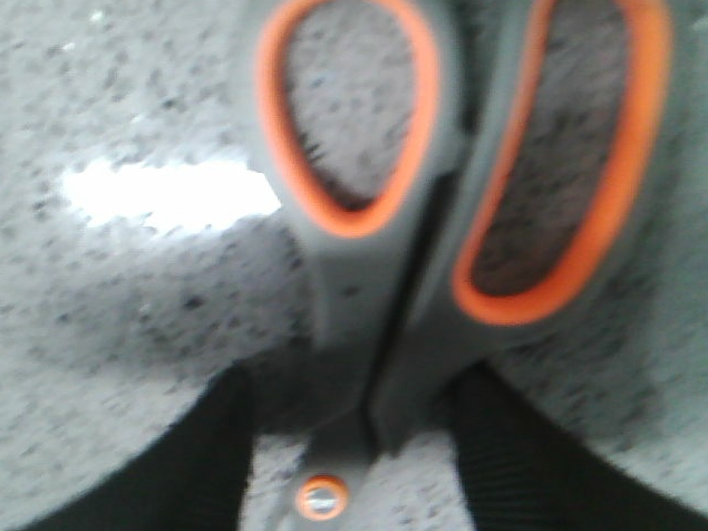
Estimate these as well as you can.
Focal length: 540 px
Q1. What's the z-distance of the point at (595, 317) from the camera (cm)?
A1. 11.7 cm

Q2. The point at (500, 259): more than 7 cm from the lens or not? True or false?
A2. true

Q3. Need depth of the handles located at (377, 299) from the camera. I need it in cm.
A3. 11.1 cm

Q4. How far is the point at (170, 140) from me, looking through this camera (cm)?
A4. 10.6 cm

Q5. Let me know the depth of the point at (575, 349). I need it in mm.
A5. 121 mm

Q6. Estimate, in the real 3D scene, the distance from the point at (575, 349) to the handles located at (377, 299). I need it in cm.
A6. 4.7 cm

